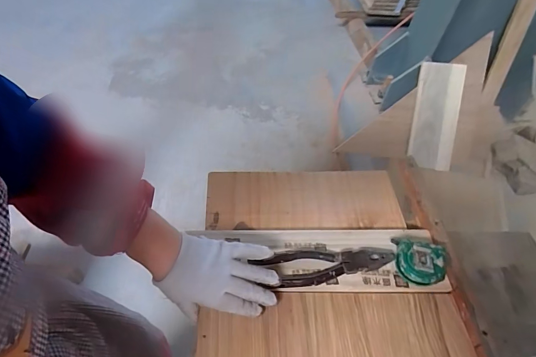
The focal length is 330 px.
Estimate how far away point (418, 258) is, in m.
0.438
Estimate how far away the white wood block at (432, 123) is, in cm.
114.9
